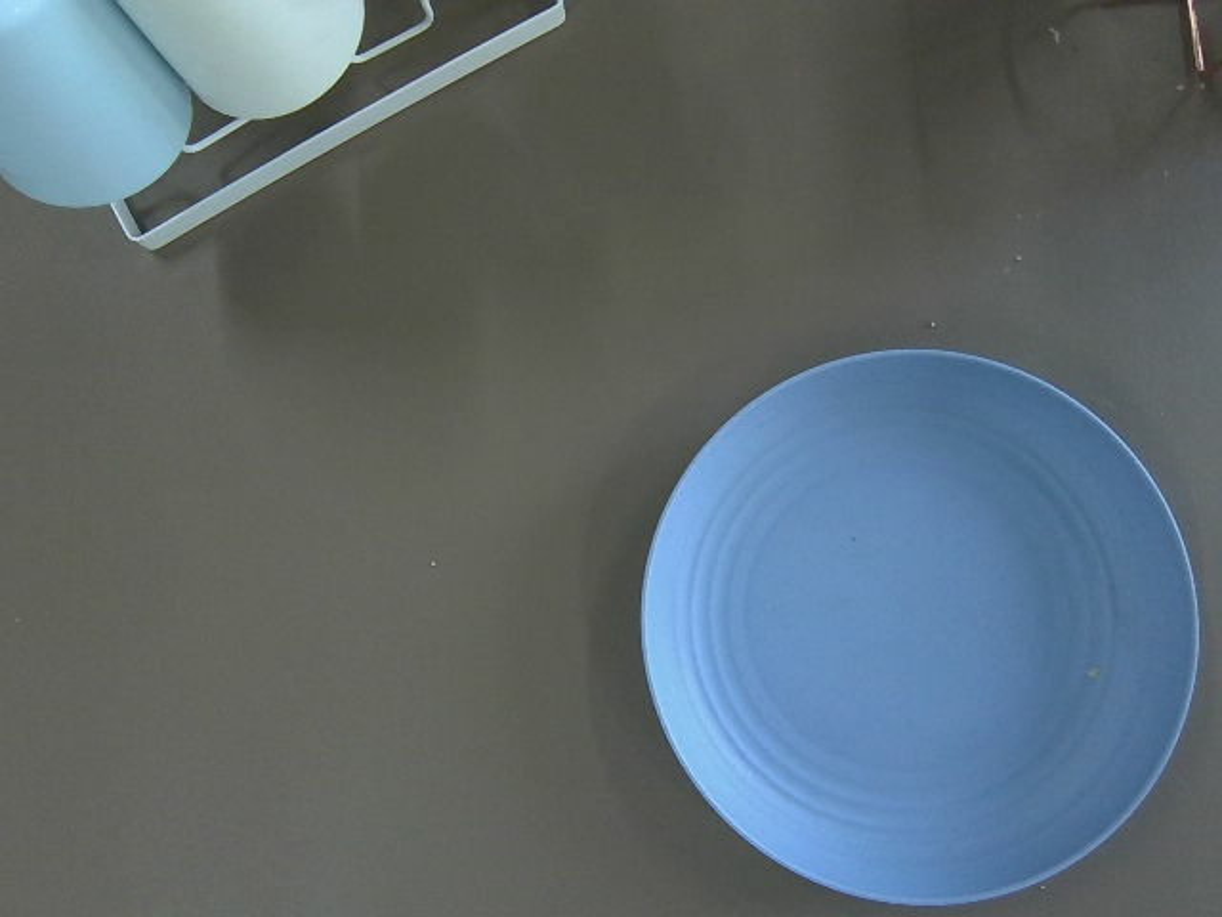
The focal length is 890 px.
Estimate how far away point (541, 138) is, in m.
0.42
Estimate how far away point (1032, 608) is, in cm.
38.2
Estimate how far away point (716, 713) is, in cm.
38.2
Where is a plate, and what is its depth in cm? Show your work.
Location: (919, 633)
Opposite edges: (642, 627), (1198, 627)
Span in pixels = 1198 - 642 = 556 px
Actual span ~ 22.8 cm
Depth = focal length * actual span / span in pixels = 890 * 22.8 / 556 = 36.5 cm
